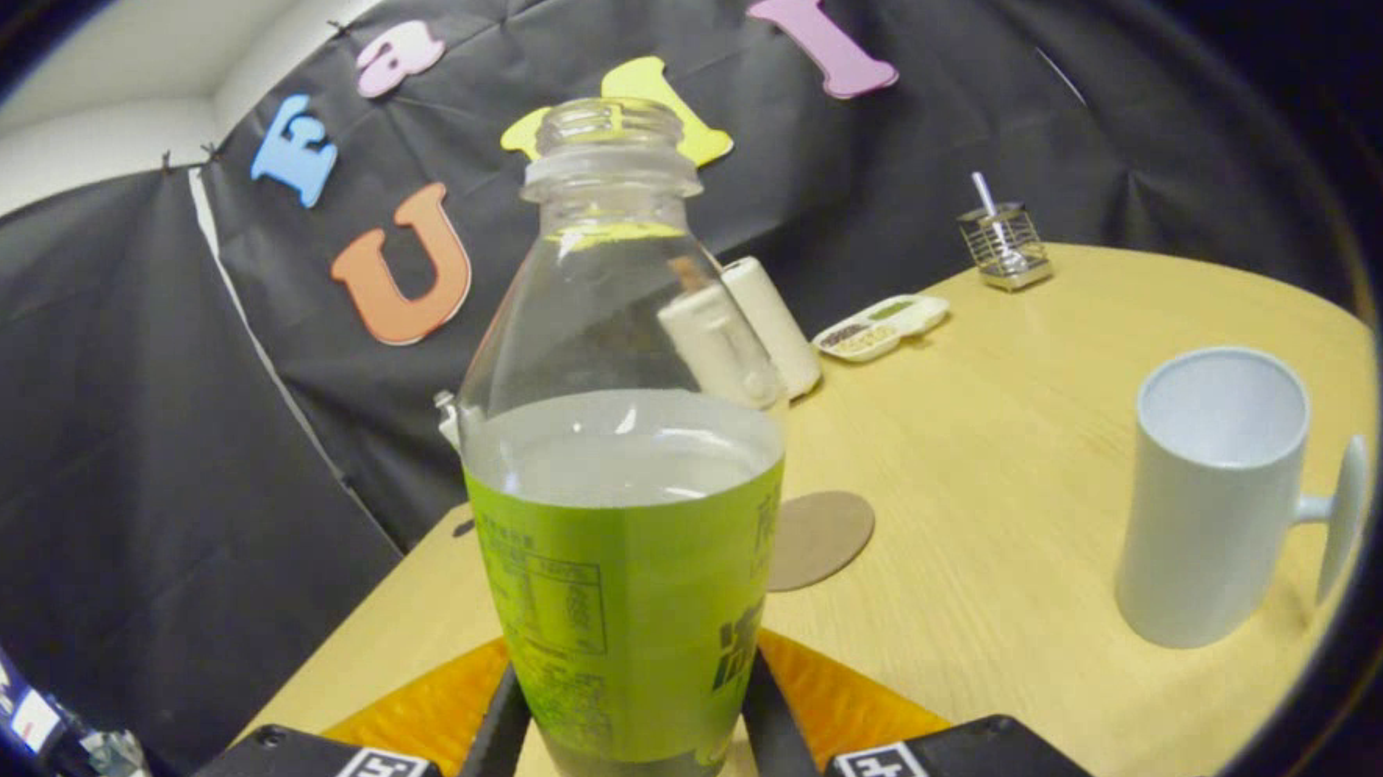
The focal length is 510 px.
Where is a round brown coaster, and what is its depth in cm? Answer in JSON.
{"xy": [822, 518], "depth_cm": 31.4}
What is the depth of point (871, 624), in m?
0.205
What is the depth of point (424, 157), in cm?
76.5
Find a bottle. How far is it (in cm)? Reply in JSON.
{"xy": [621, 393], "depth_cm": 7.6}
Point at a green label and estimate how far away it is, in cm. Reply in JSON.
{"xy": [628, 583], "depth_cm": 7.7}
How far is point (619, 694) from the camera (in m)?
0.086
